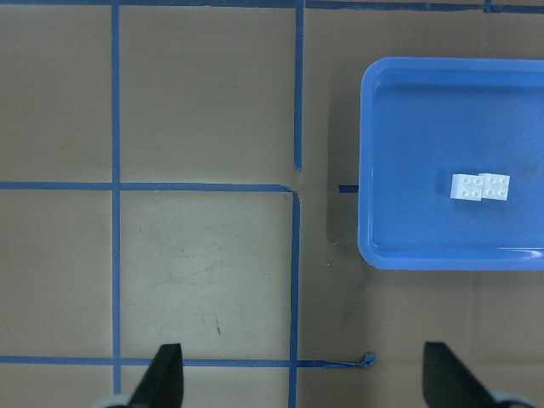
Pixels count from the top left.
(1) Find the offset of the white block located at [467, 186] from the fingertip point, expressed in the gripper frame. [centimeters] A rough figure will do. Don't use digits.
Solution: right by twenty-three centimetres / up by four centimetres / forward by thirty-five centimetres
